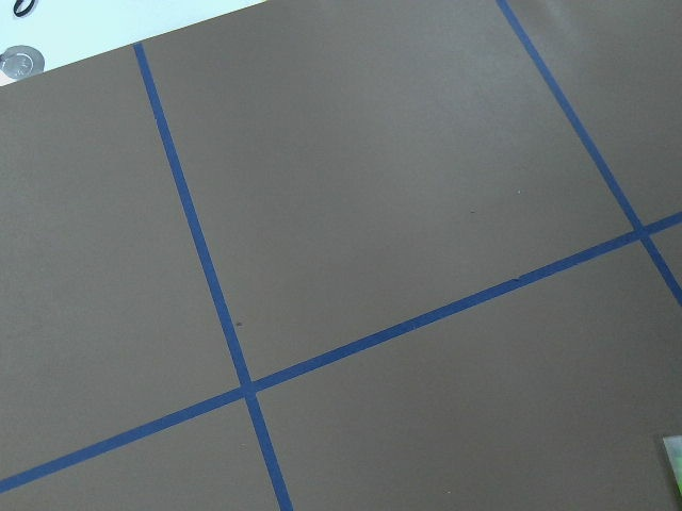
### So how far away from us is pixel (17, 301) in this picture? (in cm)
About 46.7 cm

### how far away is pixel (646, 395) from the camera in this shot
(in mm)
About 437 mm

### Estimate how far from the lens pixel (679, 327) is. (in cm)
About 45.4 cm

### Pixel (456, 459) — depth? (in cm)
About 42.4 cm

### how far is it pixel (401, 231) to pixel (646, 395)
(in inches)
About 10.3 in

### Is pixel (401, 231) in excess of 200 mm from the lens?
Yes

